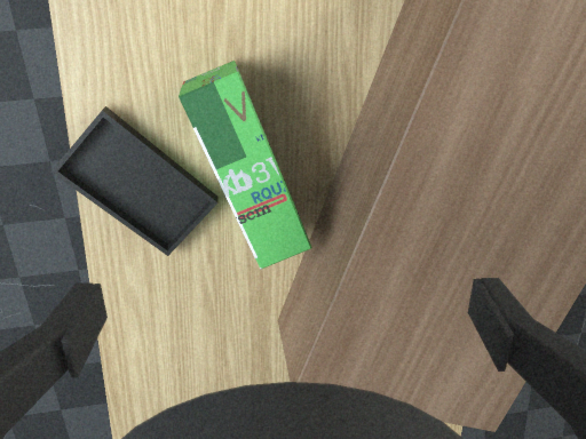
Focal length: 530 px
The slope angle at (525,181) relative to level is 0 deg.
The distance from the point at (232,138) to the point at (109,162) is 7.9 centimeters.
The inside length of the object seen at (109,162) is 6.8 centimeters.
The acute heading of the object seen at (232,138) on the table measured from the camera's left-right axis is 69 deg.
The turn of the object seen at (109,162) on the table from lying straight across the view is 44 deg.
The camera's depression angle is 66 deg.
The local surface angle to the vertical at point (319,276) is 0 deg.
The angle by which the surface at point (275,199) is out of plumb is 90 deg.
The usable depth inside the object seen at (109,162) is 0.8 centimeters.
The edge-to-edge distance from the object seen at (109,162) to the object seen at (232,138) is 1.0 centimeters.
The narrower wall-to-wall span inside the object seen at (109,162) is 3.7 centimeters.
